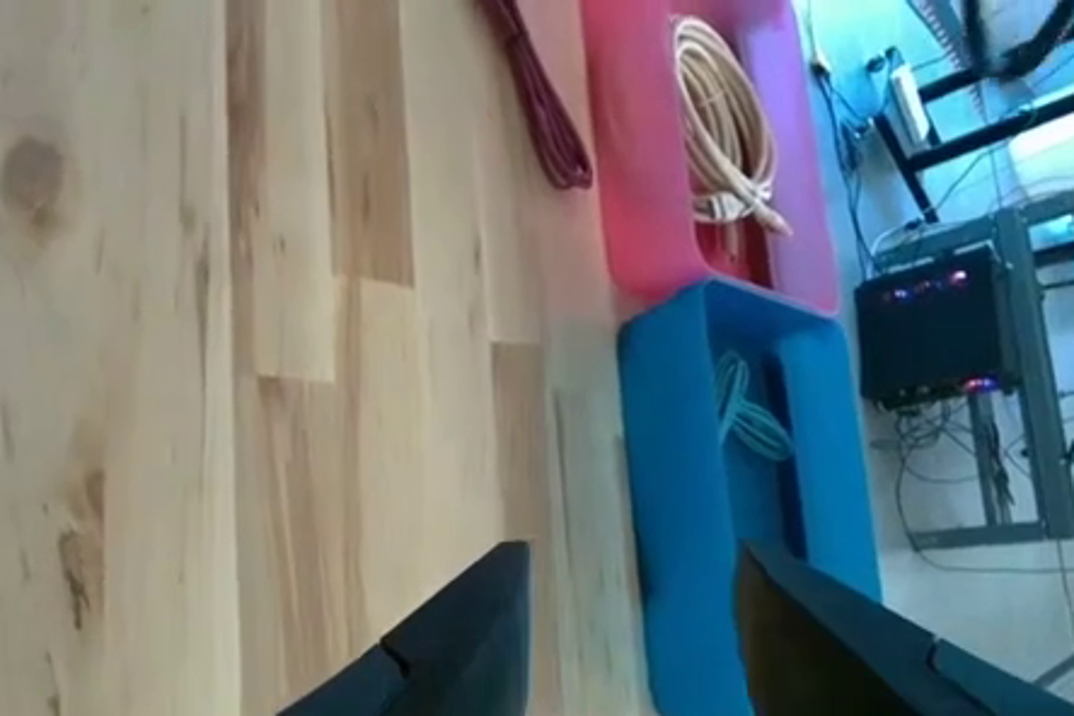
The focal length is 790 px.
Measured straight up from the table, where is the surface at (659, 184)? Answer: approximately 4.6 centimeters
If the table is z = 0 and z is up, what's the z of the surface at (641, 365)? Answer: approximately 1.7 centimeters
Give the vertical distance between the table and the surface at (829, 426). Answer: approximately 4.7 centimeters
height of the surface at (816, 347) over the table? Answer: approximately 4.7 centimeters
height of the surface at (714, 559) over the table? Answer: approximately 5.2 centimeters
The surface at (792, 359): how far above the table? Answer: approximately 2.8 centimeters
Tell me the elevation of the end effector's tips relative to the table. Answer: approximately 21.9 centimeters
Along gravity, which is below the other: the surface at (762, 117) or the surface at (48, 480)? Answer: the surface at (48, 480)
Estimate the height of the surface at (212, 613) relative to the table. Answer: approximately 0.0 centimeters
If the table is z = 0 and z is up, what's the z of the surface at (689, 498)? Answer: approximately 4.1 centimeters
